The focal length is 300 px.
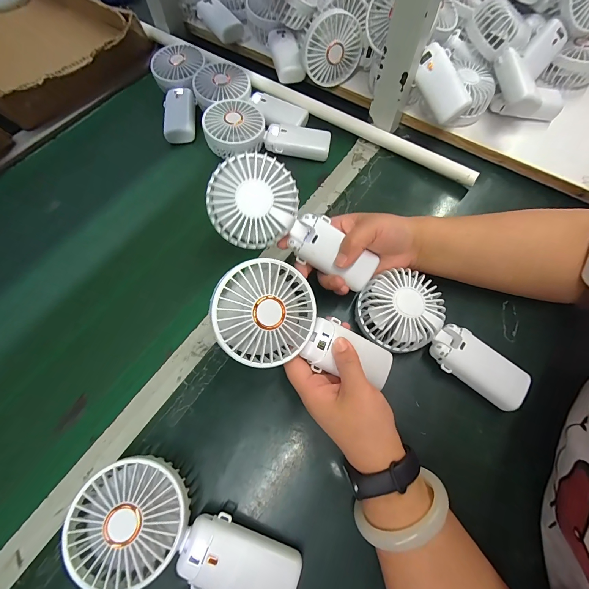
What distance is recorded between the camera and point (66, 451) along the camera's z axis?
0.992 ft

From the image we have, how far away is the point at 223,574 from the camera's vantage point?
0.769 feet

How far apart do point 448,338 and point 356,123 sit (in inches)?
13.10

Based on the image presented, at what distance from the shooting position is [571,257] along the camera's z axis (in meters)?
0.308

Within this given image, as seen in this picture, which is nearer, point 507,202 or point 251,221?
point 251,221

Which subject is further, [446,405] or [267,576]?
[446,405]

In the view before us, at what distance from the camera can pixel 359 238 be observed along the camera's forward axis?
0.953ft

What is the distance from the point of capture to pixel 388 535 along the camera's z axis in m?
0.224

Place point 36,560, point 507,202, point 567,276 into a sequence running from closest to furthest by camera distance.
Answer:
point 36,560, point 567,276, point 507,202

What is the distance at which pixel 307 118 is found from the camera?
47.3 centimetres

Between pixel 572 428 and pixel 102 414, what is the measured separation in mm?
440

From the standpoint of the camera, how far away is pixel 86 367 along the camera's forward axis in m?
0.345

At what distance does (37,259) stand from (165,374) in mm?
239

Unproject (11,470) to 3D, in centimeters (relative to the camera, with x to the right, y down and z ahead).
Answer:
(-27.8, 17.3, 30.0)

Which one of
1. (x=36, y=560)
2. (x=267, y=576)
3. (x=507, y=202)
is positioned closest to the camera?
(x=267, y=576)

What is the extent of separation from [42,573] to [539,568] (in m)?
0.422

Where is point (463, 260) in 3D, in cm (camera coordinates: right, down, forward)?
(18.2, -3.7, 32.8)

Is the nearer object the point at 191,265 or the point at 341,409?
the point at 341,409

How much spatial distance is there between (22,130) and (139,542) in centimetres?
58.6

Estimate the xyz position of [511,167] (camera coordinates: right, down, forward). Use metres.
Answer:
(0.305, -0.178, 0.428)

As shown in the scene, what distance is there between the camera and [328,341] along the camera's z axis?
0.277 meters

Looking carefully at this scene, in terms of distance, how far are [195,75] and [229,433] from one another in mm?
512

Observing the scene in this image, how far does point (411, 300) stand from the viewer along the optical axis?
12.24 inches
